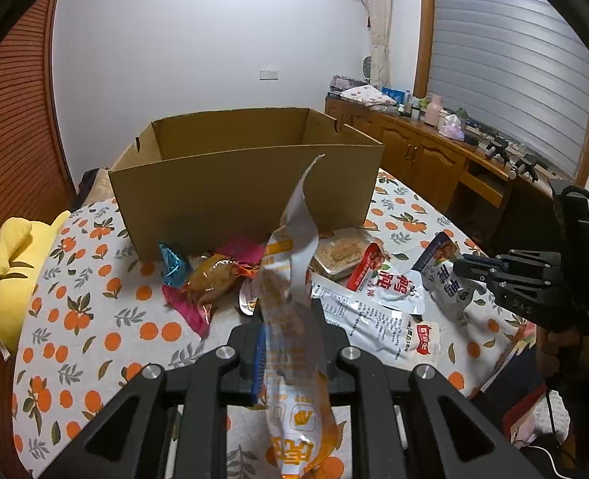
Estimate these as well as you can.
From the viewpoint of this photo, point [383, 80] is 171.6 cm away.
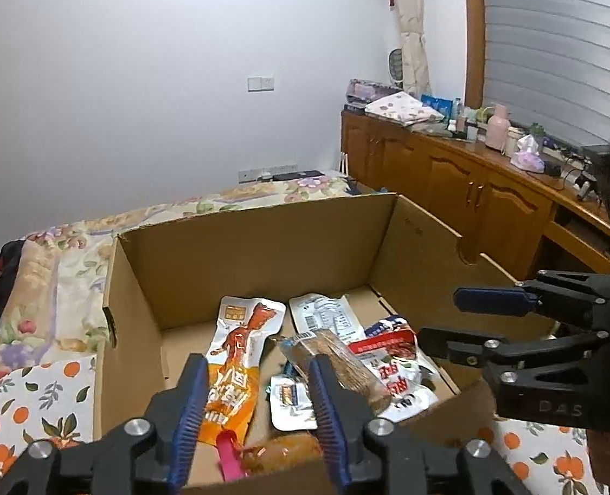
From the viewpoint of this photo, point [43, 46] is 111.6 cm away.
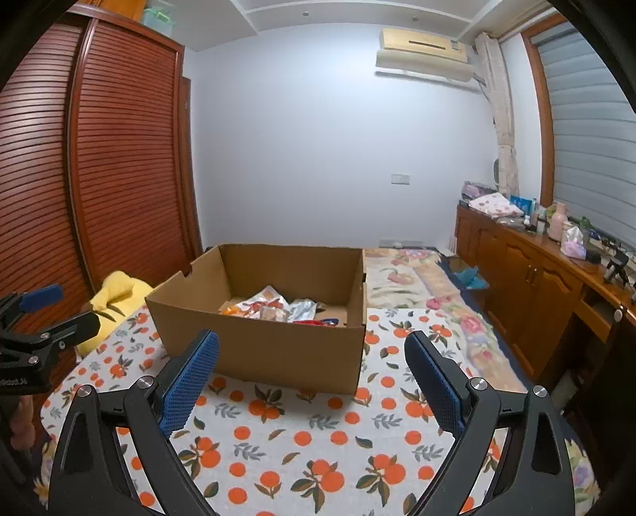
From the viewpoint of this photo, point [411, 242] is 216.8 cm away.
